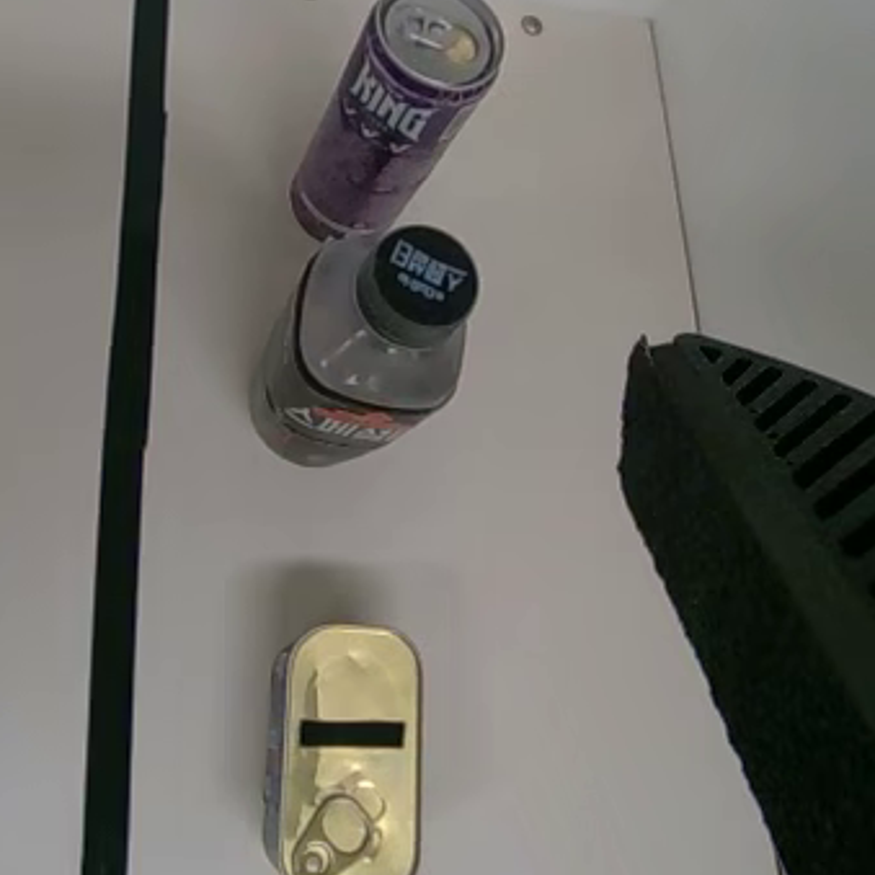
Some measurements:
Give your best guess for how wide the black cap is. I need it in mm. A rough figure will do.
41 mm.
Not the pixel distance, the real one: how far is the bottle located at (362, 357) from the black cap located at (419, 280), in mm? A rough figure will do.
39 mm.
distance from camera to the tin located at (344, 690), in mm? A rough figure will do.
406 mm.
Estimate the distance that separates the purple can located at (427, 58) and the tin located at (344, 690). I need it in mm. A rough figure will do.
254 mm.
